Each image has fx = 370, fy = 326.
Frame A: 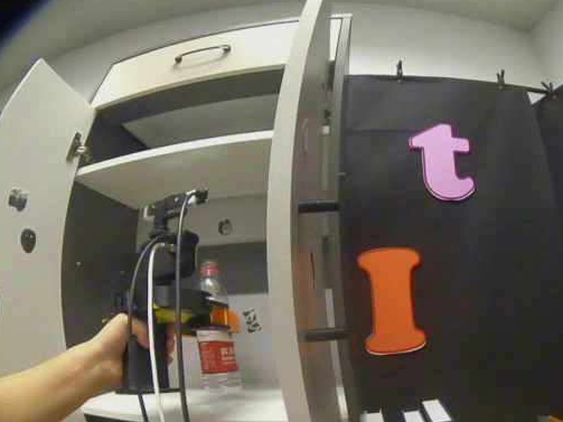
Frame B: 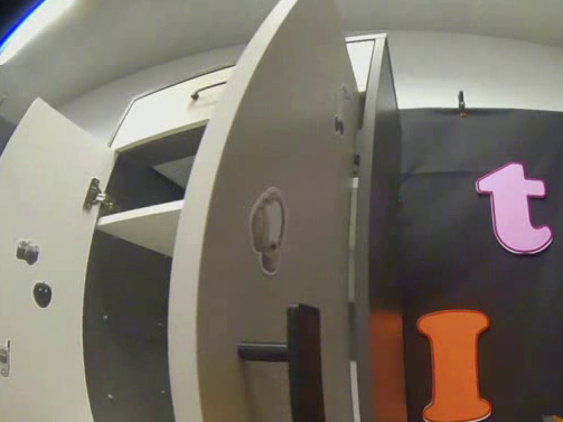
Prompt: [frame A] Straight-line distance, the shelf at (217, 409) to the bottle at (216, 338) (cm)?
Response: 16.0 centimeters

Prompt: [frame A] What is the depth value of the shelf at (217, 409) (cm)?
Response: 51.8 centimeters

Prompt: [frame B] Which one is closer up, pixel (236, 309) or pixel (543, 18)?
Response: pixel (236, 309)

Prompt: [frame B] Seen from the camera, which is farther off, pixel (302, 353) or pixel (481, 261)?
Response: pixel (481, 261)

